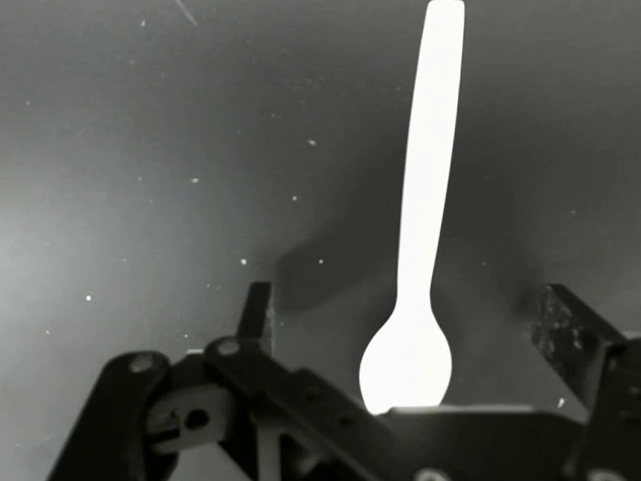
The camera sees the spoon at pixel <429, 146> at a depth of 15.1cm.
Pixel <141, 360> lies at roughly 10.7cm from the camera.
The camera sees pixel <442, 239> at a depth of 16.1cm.
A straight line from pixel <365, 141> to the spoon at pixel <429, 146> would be 2.0cm long.
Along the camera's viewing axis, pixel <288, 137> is 15.0cm out.
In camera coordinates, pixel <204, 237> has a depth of 16.2cm.
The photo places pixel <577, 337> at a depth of 13.6cm.
